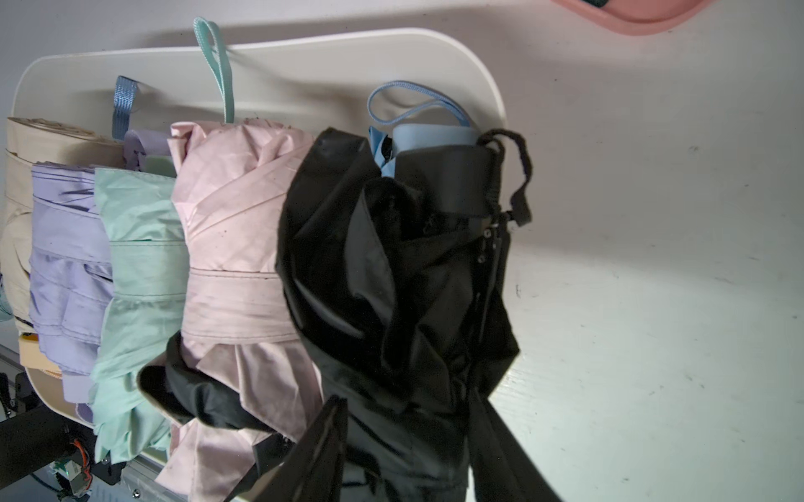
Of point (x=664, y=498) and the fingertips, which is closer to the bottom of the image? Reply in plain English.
Point (x=664, y=498) is closer to the bottom edge than the fingertips.
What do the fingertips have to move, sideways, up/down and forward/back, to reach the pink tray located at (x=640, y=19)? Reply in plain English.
Travel 134 mm to the right, 125 mm up and 136 mm forward.
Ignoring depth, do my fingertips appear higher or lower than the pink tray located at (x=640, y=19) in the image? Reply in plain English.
The fingertips are lower in the image.
